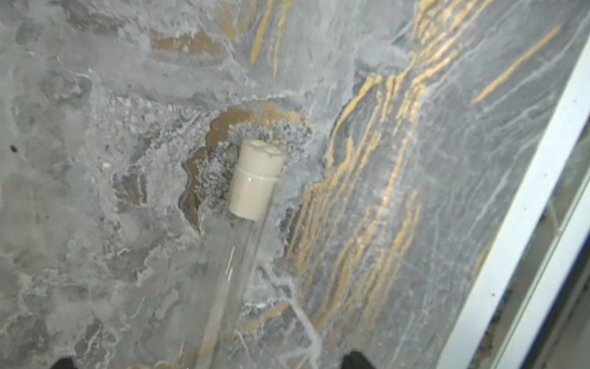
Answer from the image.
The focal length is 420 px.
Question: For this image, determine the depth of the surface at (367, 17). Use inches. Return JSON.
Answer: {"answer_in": 5.3}

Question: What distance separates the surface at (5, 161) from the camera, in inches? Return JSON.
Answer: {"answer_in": 5.3}

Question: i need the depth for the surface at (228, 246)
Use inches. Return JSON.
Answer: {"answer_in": 6.0}

